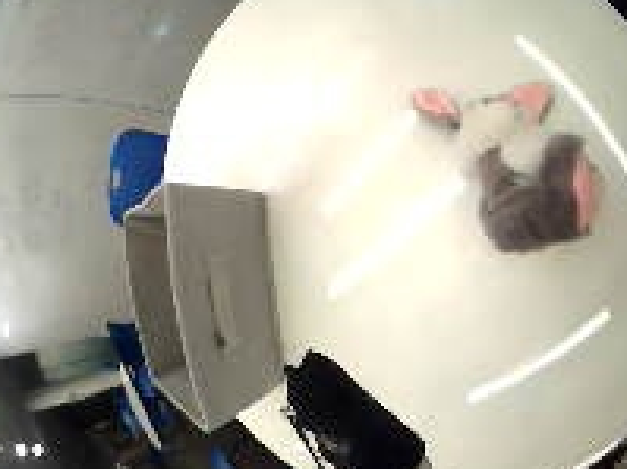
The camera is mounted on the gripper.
**Find the depth of the surface at (489,155).**
15.9cm

**Does the surface at (165,407) fall at a range of less than 94cm from the camera? Write 1 for yes and 0 for no.**
0

**How far does the camera sit from the surface at (357,240)?**
27.9cm

**Judging by depth only, is the surface at (231,155) nearer to the viewer than the surface at (133,89)? Write 1 for yes and 0 for no.**
1

**Depth reading at the surface at (178,234)?**
24.2cm

**How far would I have to move to get from the surface at (357,149) to the surface at (133,89) in a straight line?**
176.4cm

**I want to know how far the surface at (357,149) is from the camera.**
27.5cm

